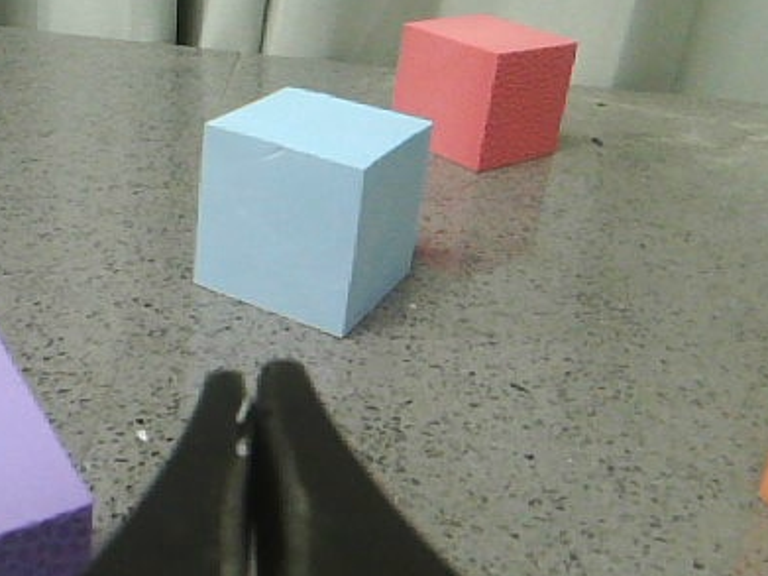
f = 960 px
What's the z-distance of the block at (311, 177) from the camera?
12.1 inches

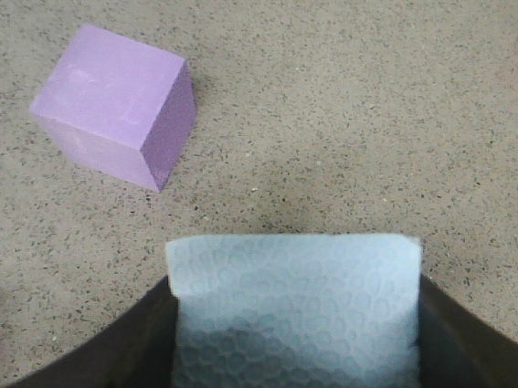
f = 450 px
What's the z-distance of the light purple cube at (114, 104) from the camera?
9.0 inches

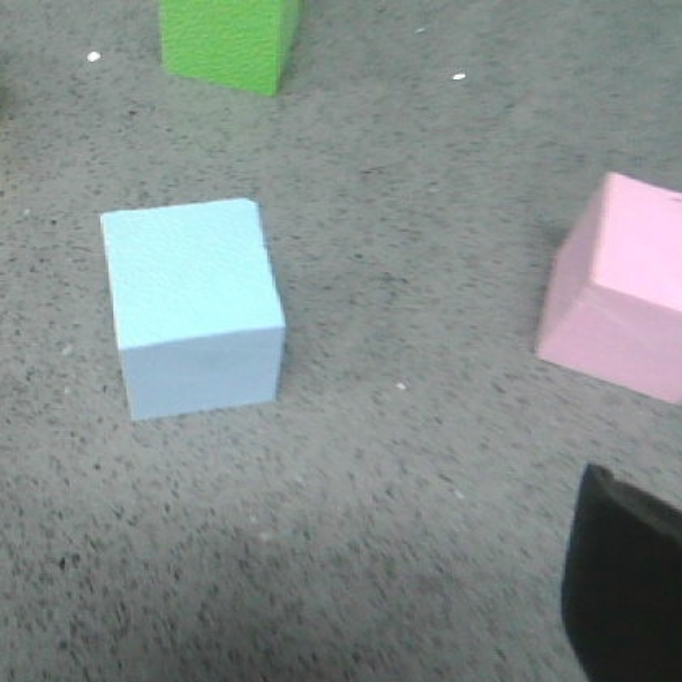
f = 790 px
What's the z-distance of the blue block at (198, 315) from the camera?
11.0 inches

